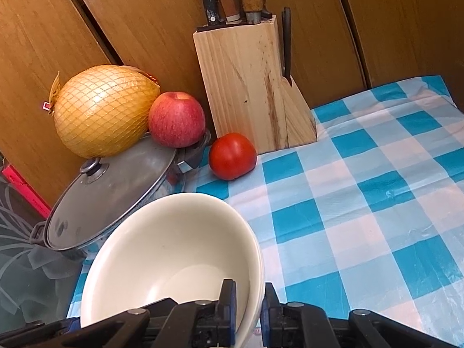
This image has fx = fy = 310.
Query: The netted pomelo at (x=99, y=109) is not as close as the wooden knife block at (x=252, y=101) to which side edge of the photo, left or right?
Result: right
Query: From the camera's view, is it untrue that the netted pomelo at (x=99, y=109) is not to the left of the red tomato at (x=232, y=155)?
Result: yes
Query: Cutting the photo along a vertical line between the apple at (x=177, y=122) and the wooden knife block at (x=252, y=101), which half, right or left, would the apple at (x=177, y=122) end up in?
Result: left
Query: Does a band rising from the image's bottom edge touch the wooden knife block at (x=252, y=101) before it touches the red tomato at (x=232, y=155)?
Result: no
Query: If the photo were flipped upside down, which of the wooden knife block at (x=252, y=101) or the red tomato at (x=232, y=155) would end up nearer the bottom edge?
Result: the wooden knife block
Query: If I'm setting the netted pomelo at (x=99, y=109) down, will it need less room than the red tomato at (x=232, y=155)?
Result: no
